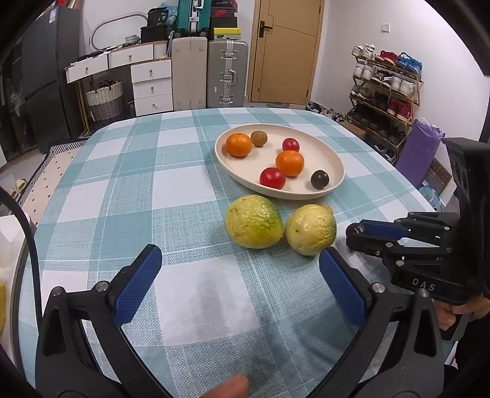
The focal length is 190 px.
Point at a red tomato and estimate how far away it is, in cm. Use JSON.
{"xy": [273, 177], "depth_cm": 25.4}
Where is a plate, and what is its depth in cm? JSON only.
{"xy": [318, 155], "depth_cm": 35.6}
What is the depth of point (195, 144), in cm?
37.2
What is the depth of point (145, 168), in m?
0.300
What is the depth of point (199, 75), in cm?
152.0
